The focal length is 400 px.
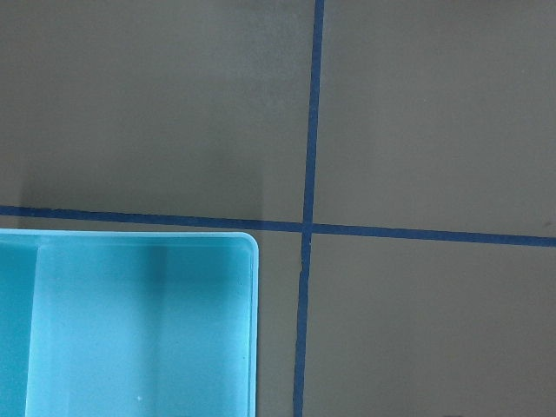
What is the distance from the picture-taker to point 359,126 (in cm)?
44.8

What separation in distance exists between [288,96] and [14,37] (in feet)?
1.033

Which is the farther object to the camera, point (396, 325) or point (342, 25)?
point (342, 25)

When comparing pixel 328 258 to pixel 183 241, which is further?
pixel 328 258

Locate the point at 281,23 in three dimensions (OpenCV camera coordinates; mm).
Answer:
(2, -209, 458)

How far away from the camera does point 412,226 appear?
0.438m

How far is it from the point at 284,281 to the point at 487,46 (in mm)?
356

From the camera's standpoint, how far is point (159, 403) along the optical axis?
16.14 inches

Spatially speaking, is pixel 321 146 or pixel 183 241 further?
pixel 321 146

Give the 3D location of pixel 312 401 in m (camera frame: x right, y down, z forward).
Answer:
(0.034, 0.202, 0.417)

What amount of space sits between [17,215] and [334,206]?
33.9cm

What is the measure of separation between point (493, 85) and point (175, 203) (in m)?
0.382

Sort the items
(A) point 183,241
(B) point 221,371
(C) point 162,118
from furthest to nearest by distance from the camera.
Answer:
(C) point 162,118
(B) point 221,371
(A) point 183,241

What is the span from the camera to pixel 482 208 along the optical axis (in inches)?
17.42

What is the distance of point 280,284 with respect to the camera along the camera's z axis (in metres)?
0.428

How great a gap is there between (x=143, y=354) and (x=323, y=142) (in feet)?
0.964

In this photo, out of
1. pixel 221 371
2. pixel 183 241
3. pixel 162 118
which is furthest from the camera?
pixel 162 118

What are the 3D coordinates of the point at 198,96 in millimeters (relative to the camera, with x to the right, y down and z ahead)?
(-90, -123, 447)

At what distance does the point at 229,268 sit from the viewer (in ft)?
1.400

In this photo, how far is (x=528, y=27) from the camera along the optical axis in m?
0.465

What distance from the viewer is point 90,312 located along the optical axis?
41.8 centimetres

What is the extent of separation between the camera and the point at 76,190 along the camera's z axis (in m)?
0.432

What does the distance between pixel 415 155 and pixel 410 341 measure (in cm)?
20.2
